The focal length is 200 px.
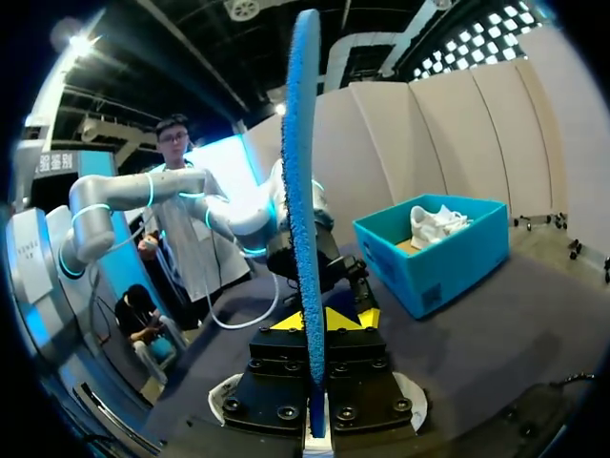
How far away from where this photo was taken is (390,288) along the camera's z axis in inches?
17.68

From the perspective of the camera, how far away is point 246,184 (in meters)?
1.756

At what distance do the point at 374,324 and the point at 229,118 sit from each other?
19.685 ft

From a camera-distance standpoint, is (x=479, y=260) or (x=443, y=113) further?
(x=443, y=113)

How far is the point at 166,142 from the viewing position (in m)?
0.737

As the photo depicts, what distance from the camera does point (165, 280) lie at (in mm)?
2065

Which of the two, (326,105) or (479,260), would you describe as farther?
(326,105)

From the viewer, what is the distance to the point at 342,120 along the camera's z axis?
1598 millimetres

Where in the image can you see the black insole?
(303, 191)

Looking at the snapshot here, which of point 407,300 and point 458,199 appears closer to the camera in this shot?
point 407,300

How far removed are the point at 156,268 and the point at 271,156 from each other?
82.26 inches

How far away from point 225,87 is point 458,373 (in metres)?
5.951

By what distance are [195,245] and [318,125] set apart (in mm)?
1444

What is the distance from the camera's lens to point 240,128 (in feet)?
15.491

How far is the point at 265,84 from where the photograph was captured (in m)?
4.222

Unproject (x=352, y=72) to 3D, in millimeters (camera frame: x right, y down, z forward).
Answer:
(934, -4553, 4215)

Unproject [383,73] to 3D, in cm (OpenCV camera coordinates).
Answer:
(182.2, -451.6, 409.1)

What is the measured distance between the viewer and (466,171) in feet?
5.440
